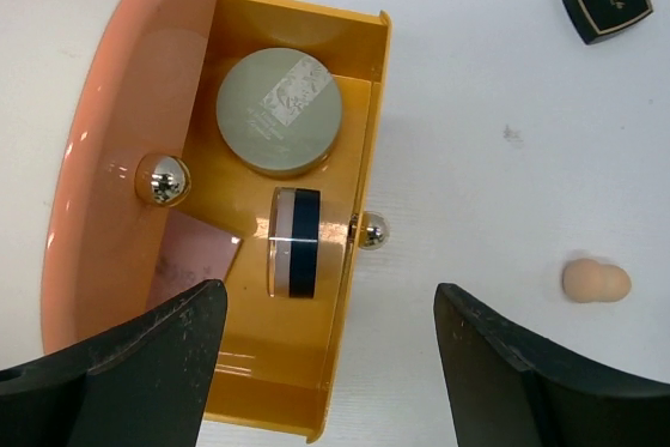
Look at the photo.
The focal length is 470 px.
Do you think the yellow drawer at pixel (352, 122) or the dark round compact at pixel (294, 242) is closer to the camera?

The dark round compact.

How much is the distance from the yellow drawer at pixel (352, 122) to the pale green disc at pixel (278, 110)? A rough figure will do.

2 inches.

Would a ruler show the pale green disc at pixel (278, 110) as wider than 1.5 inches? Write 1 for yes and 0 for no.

1

